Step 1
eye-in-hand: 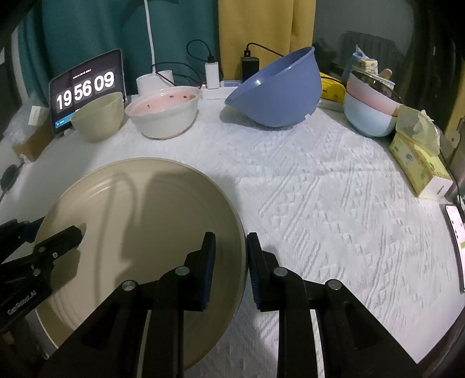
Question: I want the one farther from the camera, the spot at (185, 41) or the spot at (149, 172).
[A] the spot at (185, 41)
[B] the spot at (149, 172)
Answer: A

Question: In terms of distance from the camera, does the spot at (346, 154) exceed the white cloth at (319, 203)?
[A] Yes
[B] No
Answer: A

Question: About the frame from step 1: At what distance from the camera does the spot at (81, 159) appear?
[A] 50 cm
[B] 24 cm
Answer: B

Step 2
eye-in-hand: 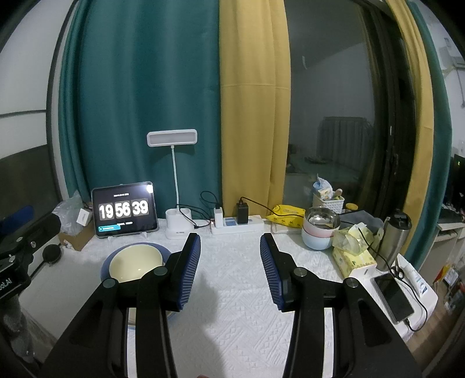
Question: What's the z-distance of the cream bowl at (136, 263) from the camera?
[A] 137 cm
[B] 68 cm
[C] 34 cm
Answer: C

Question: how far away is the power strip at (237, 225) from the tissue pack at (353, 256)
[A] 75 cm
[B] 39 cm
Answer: B

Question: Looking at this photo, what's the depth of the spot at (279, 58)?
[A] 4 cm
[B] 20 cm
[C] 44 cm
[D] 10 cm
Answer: C

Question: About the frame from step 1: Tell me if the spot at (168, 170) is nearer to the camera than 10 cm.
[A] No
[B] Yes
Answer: A

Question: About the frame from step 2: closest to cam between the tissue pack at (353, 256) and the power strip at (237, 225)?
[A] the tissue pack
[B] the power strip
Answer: A

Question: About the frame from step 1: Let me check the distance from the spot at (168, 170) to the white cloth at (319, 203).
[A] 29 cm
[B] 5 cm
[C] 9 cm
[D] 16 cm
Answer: D

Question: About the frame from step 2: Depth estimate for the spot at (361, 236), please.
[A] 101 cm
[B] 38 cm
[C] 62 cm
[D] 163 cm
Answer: B

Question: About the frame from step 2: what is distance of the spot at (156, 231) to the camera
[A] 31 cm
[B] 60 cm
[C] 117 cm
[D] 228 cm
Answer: B

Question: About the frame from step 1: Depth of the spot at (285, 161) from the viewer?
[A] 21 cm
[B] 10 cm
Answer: A

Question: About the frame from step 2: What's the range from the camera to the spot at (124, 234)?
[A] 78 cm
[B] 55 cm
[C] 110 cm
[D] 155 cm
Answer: B

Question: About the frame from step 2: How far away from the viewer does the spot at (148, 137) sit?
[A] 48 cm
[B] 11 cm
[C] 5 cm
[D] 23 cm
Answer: A

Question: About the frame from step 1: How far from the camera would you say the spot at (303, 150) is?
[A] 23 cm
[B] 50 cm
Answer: A

